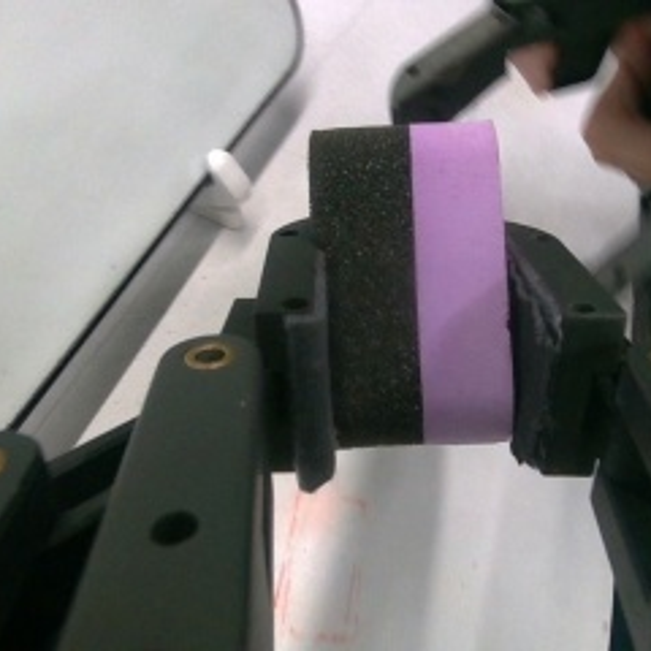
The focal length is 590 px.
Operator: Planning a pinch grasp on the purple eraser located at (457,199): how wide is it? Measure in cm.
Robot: Approximately 1.6 cm.
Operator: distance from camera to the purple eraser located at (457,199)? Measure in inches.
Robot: Maybe 4.2 in.
